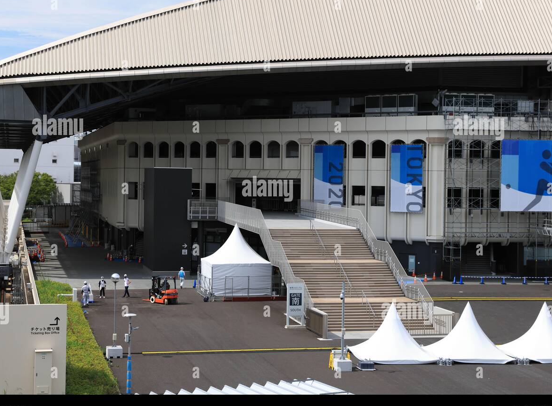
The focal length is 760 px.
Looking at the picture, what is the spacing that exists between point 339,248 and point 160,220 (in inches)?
547

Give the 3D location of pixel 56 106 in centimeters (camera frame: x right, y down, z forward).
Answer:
(-1344, -590, 4676)

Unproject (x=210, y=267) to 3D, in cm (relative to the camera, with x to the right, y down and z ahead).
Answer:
(-358, 353, 4174)

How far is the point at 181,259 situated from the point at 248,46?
15.0 metres

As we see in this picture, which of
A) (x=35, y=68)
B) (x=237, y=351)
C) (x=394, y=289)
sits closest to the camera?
(x=237, y=351)

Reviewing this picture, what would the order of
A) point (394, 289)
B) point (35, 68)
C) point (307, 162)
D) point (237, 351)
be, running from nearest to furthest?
point (237, 351) → point (394, 289) → point (35, 68) → point (307, 162)

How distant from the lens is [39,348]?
17918mm

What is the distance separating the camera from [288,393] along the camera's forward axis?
46.0 ft

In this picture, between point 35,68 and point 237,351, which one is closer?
point 237,351

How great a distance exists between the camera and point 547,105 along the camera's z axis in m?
55.3

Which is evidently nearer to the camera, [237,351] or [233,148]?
[237,351]

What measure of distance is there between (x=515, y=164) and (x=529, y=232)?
530 centimetres

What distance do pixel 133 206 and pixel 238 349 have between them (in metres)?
34.0

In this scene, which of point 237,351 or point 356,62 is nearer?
point 237,351

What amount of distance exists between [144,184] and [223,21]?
12.8 meters

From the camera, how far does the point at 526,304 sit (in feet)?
140

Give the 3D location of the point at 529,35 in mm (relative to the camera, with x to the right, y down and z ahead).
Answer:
(17545, -11646, 53266)

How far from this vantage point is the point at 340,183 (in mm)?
55825

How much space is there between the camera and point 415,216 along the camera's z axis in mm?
53856

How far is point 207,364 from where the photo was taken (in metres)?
26.0

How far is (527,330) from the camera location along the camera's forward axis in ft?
112

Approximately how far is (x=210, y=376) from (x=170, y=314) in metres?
12.9

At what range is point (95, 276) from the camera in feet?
165
